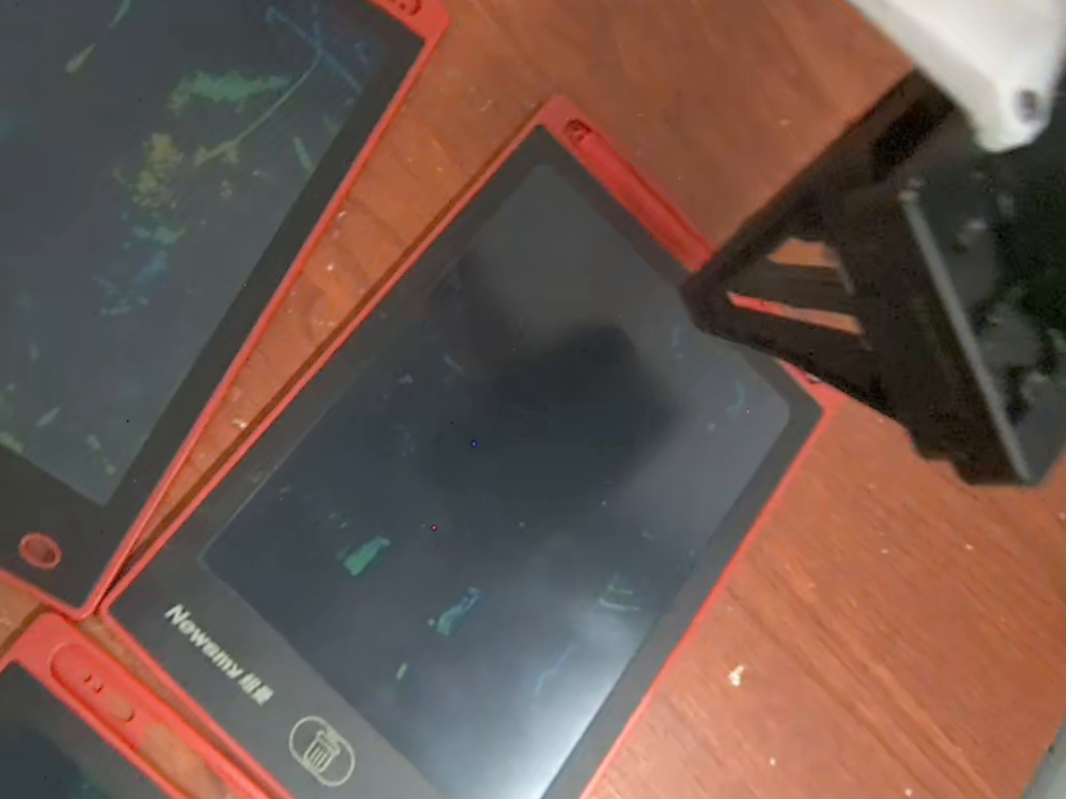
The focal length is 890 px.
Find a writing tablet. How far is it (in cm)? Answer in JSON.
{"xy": [416, 604], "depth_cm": 26.5}
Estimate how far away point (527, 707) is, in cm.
26.7
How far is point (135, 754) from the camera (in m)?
0.240
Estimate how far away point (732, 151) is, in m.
0.324
